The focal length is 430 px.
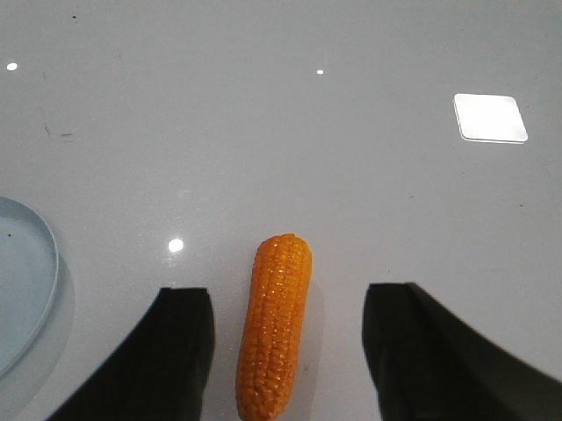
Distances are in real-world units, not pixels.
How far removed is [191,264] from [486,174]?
11.59 inches

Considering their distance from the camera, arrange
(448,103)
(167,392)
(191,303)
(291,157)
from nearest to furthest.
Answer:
1. (167,392)
2. (191,303)
3. (291,157)
4. (448,103)

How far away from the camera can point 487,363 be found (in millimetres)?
79

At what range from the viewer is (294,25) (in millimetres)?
573

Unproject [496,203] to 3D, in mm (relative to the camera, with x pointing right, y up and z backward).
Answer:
(203, -3, -406)

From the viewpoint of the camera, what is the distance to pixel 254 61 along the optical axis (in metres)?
0.526

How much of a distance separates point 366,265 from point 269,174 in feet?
0.424

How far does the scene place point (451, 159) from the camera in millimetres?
437

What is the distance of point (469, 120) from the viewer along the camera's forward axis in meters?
0.471

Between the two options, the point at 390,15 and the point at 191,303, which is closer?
the point at 191,303

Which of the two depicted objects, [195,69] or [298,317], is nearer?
[298,317]

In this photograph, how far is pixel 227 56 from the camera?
0.531 metres

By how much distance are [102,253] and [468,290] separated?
0.305 m

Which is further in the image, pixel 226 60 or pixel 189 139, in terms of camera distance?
pixel 226 60

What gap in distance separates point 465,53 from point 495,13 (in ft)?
0.373

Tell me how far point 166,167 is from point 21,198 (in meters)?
0.131

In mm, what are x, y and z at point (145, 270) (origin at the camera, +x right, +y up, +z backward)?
(-110, -58, -359)

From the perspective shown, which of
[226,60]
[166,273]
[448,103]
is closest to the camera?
[166,273]

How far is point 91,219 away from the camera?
387 mm

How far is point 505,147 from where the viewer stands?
44.8cm

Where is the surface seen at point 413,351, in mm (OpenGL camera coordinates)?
(28, -32, -91)

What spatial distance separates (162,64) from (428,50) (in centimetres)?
32.8

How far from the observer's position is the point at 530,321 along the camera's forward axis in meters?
0.339
